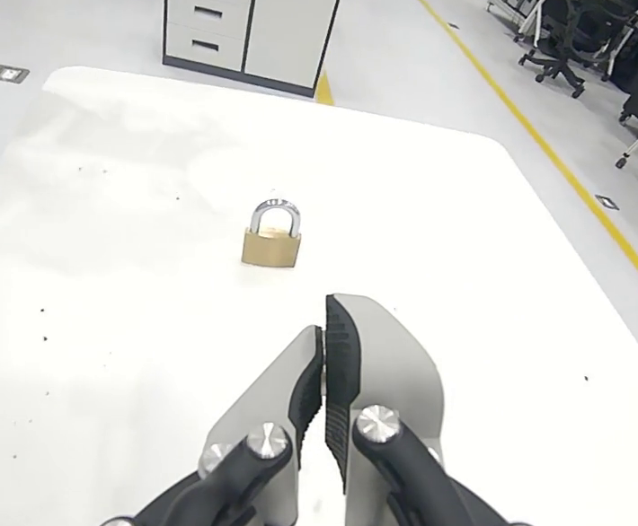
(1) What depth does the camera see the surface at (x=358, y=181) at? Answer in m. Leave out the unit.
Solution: 0.465
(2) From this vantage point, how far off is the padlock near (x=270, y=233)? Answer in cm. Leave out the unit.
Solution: 33.9
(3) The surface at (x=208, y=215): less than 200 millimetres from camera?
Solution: no
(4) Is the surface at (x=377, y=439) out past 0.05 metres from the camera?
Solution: yes
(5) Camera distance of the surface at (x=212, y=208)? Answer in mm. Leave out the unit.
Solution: 378
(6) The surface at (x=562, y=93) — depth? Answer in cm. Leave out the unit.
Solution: 382.8
